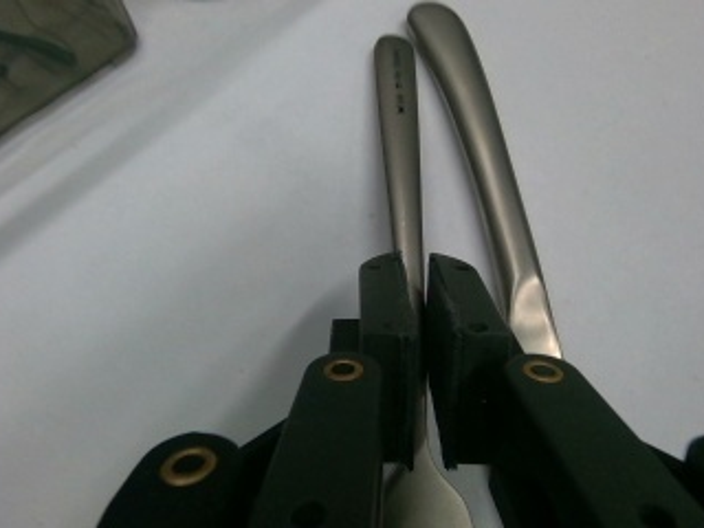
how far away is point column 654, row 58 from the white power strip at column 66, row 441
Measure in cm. White power strip not visible
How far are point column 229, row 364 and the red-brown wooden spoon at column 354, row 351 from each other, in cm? No red-brown wooden spoon visible
Find a knife. Give the pixel, then the depth in cm. column 482, row 144, 13.6cm
Out of point column 432, row 339 and point column 141, row 397, which one is the farther away? Point column 141, row 397
